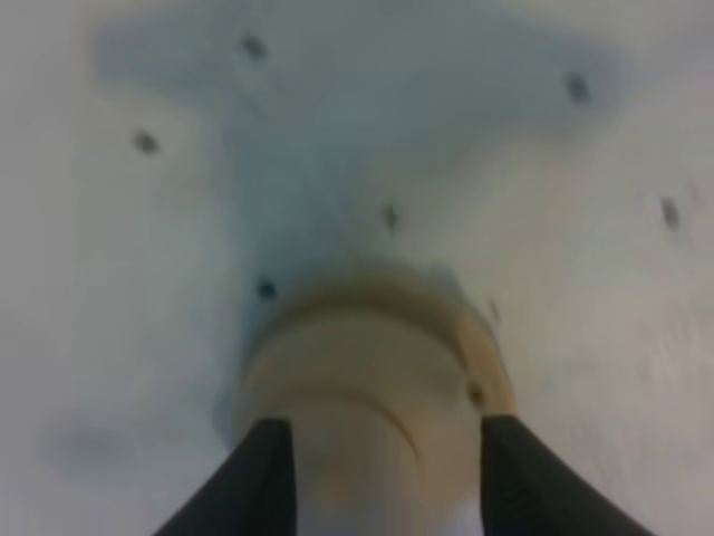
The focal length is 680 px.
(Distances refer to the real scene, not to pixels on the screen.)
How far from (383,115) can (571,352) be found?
0.080 m

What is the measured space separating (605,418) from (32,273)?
0.549 feet

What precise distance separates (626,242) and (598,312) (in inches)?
0.77

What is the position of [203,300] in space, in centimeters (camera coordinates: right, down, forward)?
(-4.4, 1.1, 19.6)

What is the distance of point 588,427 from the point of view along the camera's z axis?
18.6cm

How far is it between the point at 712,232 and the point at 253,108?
117 millimetres

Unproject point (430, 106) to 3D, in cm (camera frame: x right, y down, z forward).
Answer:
(1.8, -3.9, 16.9)

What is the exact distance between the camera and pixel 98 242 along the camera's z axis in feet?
0.637

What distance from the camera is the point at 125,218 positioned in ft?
0.624

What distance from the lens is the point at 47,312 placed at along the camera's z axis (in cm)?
20.5

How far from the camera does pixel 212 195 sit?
18.5 cm

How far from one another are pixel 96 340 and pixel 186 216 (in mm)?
52

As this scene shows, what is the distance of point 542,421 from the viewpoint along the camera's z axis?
189mm

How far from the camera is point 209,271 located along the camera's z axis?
0.631 ft

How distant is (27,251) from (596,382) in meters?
0.164

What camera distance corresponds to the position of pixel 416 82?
16.7 centimetres

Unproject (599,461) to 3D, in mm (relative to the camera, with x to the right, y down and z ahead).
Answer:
(67, 54, 188)

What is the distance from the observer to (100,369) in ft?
0.689
